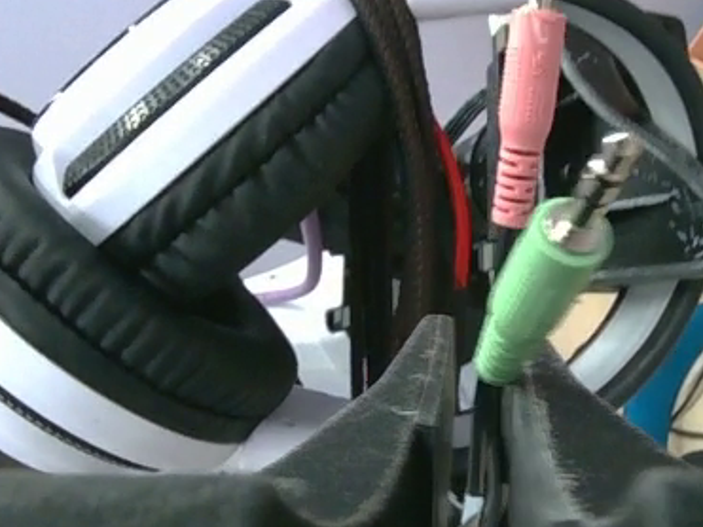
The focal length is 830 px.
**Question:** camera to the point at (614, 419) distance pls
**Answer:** 3.6 in

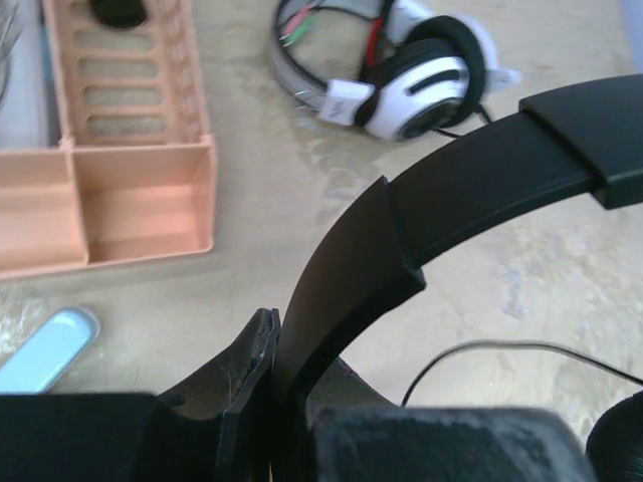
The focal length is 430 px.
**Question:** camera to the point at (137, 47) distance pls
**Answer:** 13.7 in

